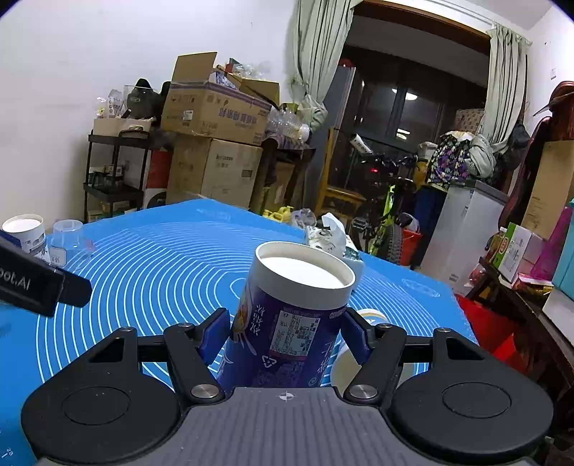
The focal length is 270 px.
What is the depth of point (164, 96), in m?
1.01
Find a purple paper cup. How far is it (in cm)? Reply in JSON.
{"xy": [296, 295], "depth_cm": 11.9}
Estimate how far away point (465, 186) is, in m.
1.29
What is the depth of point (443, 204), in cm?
181.0
